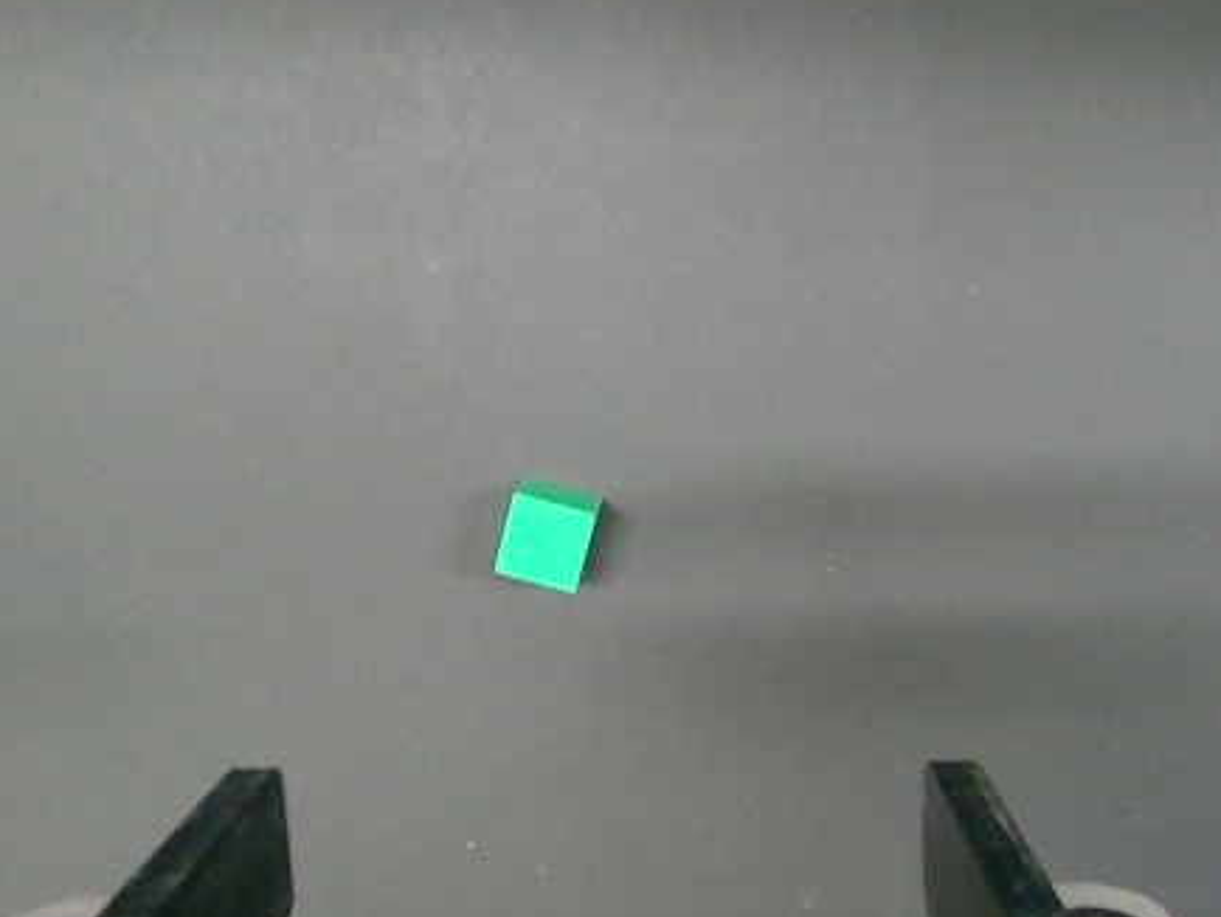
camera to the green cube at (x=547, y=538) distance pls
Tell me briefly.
Estimated at 0.457 m.
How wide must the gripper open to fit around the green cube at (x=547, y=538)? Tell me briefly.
Close to 0.036 m.
